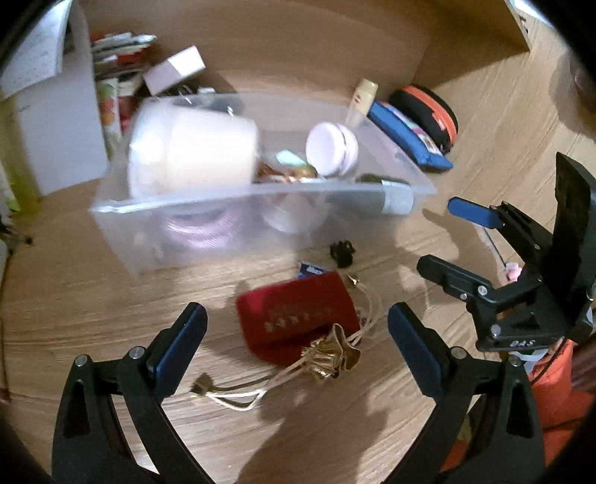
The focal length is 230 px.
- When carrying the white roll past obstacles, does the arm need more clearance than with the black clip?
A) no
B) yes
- B) yes
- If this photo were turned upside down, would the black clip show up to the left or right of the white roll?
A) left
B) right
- A) left
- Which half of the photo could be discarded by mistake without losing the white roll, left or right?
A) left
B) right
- B) right
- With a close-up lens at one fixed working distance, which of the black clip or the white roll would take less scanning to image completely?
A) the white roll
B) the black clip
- B) the black clip
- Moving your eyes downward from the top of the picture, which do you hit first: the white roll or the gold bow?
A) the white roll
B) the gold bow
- A) the white roll
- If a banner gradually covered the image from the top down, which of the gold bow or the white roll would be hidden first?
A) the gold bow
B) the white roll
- B) the white roll
